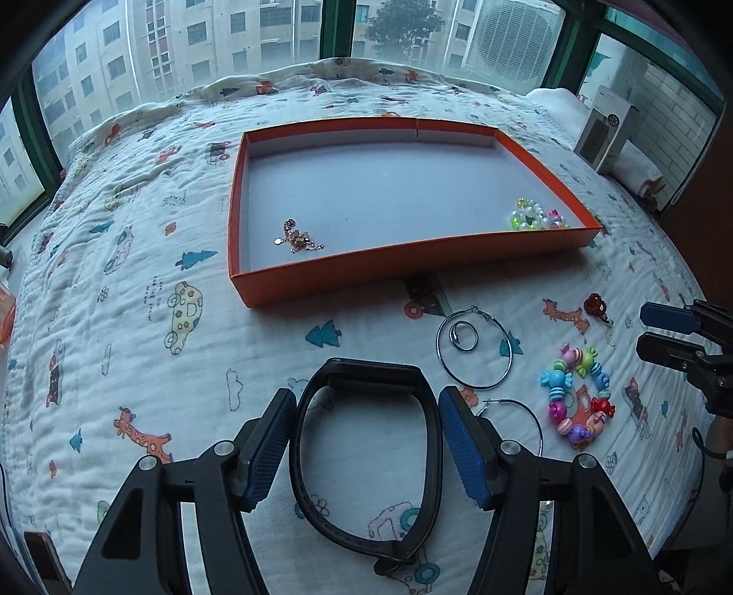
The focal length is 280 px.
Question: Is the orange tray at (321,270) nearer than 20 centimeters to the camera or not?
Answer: yes

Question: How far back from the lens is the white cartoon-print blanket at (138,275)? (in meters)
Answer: approx. 0.158 meters

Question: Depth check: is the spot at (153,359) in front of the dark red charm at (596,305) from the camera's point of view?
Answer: yes

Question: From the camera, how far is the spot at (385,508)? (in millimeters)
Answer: approx. 108 millimeters

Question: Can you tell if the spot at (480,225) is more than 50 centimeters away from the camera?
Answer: no

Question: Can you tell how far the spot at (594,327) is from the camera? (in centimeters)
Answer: approx. 16.9 centimeters

